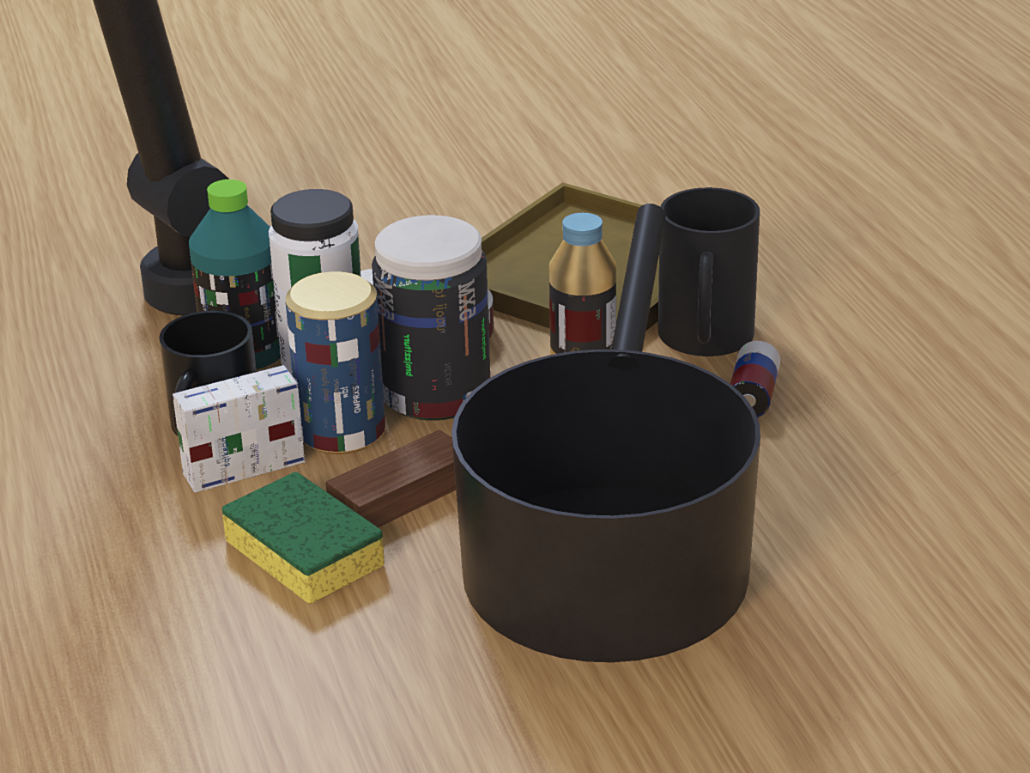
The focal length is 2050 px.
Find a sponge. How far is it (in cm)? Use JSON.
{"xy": [303, 536], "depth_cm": 138.4}
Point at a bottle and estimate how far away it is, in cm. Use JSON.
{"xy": [582, 288], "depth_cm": 156.4}
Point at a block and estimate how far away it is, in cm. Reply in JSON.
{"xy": [398, 480], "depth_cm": 144.7}
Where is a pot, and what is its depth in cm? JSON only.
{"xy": [608, 464], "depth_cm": 146.1}
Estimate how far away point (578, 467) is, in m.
1.462
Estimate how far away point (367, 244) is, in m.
1.802
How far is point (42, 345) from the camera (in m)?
1.665
